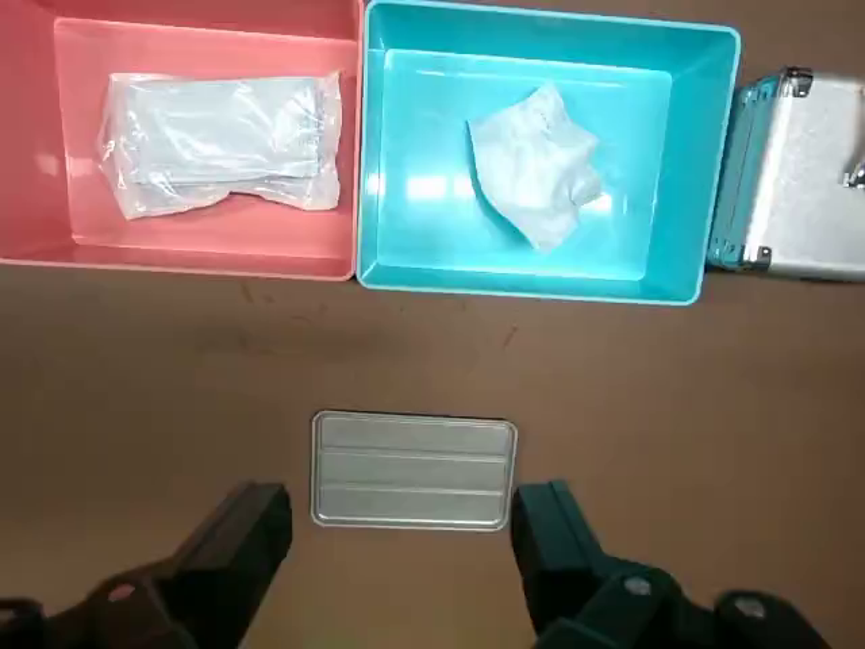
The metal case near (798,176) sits 41.4 cm from the camera.
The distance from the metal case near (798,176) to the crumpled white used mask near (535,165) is 23.0 cm.
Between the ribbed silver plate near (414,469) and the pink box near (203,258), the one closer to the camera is the pink box.
